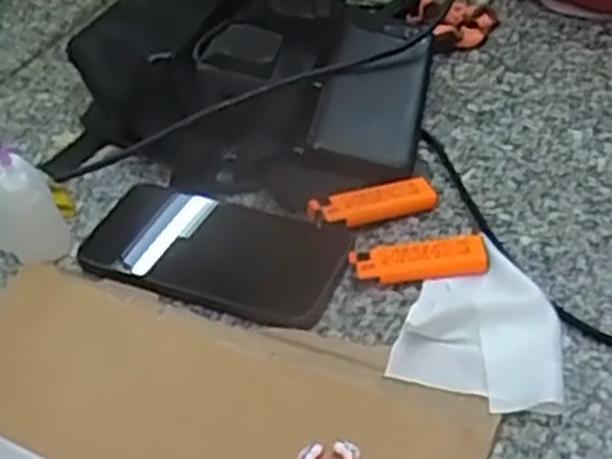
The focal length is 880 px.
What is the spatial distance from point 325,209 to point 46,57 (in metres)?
0.361

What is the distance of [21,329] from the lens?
0.528 metres

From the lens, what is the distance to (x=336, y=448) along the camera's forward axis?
0.429 metres

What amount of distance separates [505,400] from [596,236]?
14.2 centimetres

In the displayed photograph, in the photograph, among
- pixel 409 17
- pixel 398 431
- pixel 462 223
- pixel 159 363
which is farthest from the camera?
pixel 409 17

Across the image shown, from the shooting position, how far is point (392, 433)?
1.457 feet

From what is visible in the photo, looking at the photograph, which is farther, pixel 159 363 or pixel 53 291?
pixel 53 291

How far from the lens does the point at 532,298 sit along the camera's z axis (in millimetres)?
485

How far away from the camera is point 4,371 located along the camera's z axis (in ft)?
1.660

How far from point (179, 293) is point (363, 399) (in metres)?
0.137

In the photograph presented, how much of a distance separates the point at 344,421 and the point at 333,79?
0.256 meters

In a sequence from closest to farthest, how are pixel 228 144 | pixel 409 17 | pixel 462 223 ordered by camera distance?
1. pixel 462 223
2. pixel 228 144
3. pixel 409 17

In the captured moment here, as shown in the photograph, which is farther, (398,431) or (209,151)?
(209,151)

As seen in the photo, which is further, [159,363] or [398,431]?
[159,363]

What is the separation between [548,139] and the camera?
23.81 inches

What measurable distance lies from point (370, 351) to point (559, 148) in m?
0.216

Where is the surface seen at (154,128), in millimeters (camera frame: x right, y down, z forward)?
(-105, -70, 612)

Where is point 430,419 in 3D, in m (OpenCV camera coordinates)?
(0.064, 0.096, 0.450)

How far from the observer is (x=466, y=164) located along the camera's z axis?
595 mm

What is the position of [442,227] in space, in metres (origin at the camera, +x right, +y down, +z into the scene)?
(0.087, -0.002, 0.556)

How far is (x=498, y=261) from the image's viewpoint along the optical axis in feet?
1.696

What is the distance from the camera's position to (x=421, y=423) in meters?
0.447

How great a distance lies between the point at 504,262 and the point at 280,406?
0.157 meters
